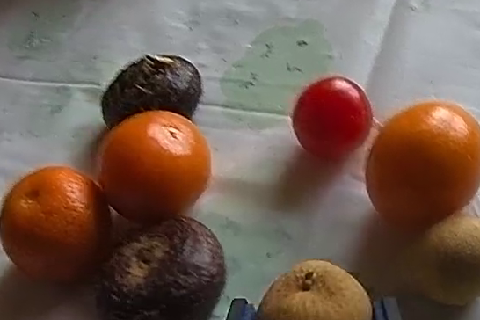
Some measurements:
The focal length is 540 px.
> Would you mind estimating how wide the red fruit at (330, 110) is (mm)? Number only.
28
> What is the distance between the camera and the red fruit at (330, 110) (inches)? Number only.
7.2
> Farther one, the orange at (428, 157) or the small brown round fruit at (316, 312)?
orange
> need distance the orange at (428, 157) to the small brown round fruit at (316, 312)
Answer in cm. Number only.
6.5
